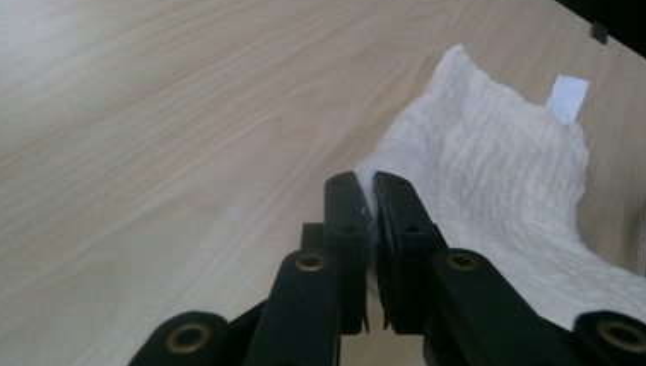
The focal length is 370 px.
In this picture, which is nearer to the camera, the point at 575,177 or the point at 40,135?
the point at 40,135

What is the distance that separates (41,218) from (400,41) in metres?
0.282

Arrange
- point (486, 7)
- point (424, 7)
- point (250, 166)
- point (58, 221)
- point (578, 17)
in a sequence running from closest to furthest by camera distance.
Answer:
point (58, 221) → point (250, 166) → point (424, 7) → point (486, 7) → point (578, 17)

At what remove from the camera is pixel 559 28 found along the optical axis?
42.9 cm

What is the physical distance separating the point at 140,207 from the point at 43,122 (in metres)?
0.070

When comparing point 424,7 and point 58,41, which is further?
point 424,7

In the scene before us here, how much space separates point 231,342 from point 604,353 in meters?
0.055

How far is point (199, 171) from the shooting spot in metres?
0.200

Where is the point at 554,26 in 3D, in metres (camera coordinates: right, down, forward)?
(0.273, -0.184, 0.427)

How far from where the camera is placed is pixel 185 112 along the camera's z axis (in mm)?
218

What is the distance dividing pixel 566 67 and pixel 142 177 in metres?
0.416

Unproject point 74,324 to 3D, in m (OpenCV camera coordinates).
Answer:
(-0.099, 0.056, 0.150)

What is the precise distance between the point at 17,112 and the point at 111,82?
47mm

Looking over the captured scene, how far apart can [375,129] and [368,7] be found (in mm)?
145

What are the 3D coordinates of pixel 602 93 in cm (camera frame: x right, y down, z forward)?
(28.9, -9.3, 37.5)

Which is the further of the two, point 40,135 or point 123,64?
point 123,64

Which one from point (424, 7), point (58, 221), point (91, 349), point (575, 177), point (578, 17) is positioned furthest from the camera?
point (578, 17)

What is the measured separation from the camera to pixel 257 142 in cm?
22.1

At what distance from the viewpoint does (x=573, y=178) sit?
0.267m

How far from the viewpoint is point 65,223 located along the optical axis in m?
0.168

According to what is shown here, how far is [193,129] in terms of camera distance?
0.213 meters

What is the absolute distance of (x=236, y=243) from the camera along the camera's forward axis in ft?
0.609

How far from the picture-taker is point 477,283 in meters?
0.065
